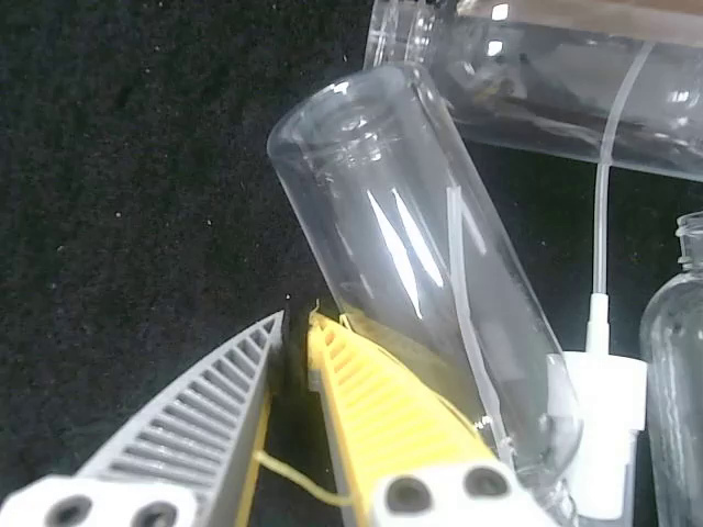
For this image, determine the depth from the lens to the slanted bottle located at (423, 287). 10.7 cm.
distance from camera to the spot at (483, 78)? 12.0 cm.
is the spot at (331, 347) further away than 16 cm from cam No.
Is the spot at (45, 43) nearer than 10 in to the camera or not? Yes.
